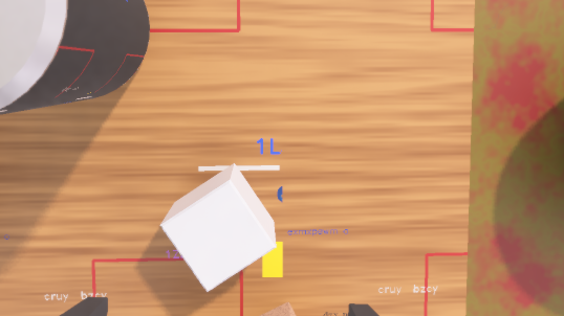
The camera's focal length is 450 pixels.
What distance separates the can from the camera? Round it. 0.13 m.
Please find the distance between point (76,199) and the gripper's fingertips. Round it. 0.13 m.
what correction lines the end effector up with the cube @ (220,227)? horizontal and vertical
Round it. 0.01 m to the left, 0.01 m up.
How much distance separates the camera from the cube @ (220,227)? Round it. 0.21 m.
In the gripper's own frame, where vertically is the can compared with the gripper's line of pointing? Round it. 0.10 m up.
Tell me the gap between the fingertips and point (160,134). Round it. 0.11 m.
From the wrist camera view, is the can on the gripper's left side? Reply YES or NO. YES.
